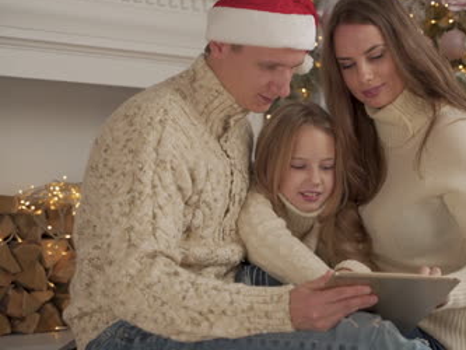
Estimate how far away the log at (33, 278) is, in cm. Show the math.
Edge pixels: (15, 278), (47, 278)
Real span ≈ 10.1 cm
Span in the image = 47 - 15 = 32 px
Focal length ≈ 1010 px
Distance = focal length * real span / span in the image = 1010 * 10.1 / 32 = 318.8 cm
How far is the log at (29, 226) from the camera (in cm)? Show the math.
Edge pixels: (27, 212), (27, 241)
Real span ≈ 8.8 cm
Span in the image = 241 - 212 = 29 px
Distance = focal length * real span / span in the image = 1010 * 8.8 / 29 = 306.5 cm
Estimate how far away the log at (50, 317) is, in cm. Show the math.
Edge pixels: (50, 302), (50, 331)
Real span ≈ 9.4 cm
Span in the image = 331 - 302 = 29 px
Distance = focal length * real span / span in the image = 1010 * 9.4 / 29 = 327.4 cm
